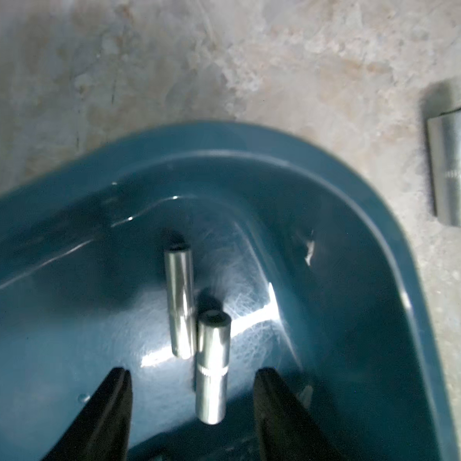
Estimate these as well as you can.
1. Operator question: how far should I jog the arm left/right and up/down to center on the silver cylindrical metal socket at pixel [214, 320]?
Right 0.009 meters, up 0.001 meters.
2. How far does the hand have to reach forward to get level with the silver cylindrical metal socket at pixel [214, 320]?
0.027 meters.
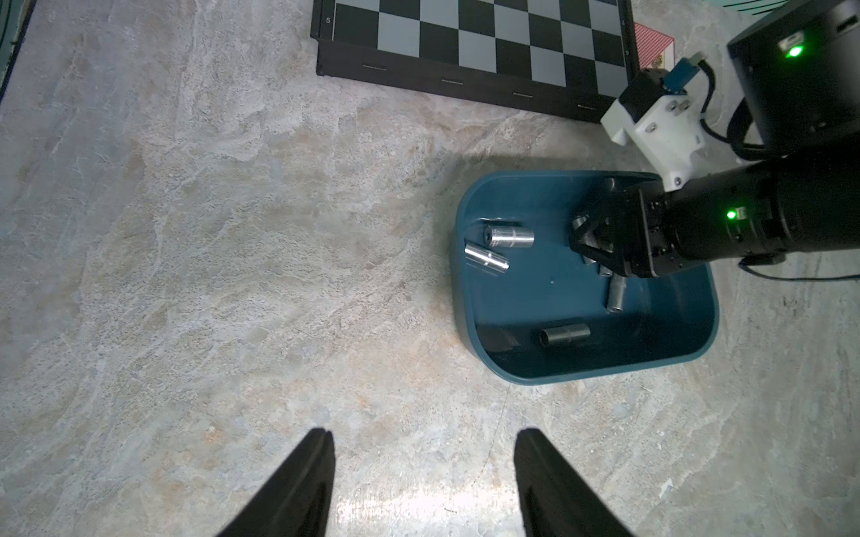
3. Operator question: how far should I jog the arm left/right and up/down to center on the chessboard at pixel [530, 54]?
Right 0.111 meters, up 0.137 meters.
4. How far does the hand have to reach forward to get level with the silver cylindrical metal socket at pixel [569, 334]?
0.175 meters.
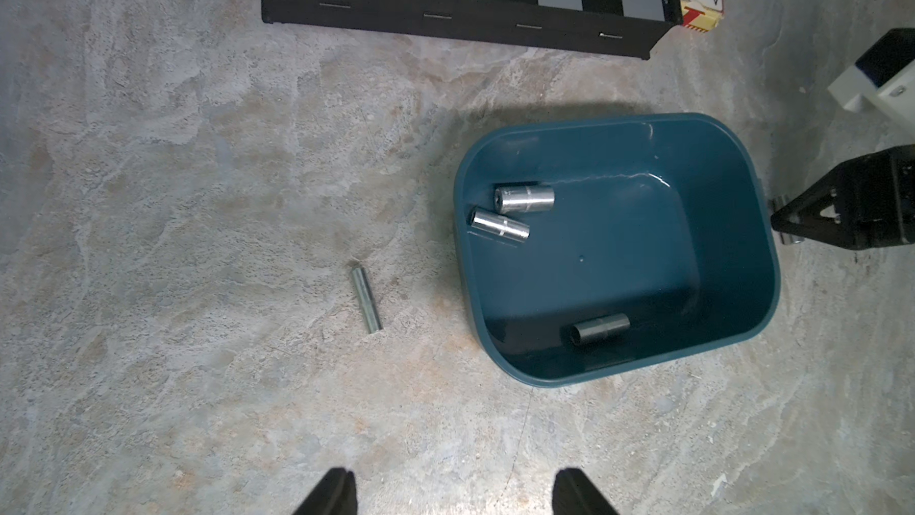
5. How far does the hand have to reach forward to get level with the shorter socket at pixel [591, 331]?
0.171 meters.
